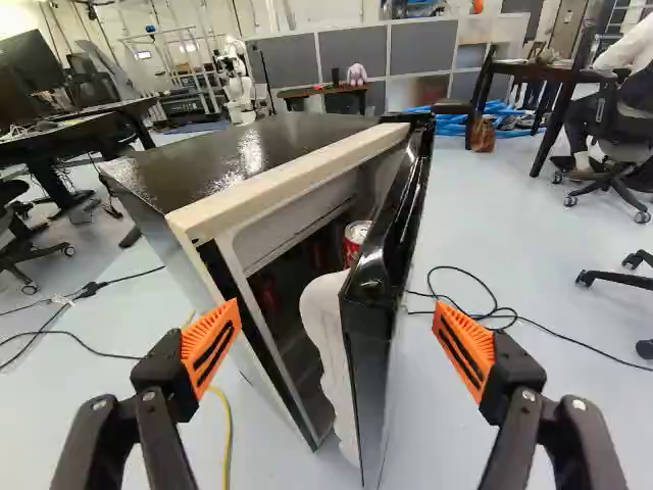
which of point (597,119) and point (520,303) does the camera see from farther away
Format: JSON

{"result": "point (597,119)"}

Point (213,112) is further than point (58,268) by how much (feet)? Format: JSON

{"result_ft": 12.7}

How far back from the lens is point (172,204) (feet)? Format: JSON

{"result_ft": 0.8}

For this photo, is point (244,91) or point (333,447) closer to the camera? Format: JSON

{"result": "point (333,447)"}

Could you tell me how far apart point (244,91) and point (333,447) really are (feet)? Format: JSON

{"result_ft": 10.0}

